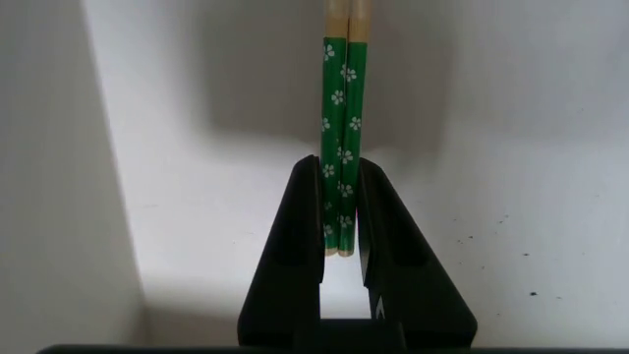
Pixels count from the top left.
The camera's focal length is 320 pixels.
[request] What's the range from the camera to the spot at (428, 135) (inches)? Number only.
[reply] 5.2
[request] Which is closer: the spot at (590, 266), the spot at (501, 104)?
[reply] spot at (501, 104)
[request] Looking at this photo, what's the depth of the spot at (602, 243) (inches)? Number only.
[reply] 5.7
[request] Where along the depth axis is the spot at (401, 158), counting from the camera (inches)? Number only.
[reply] 5.4
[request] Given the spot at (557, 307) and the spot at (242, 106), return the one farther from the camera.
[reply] spot at (557, 307)
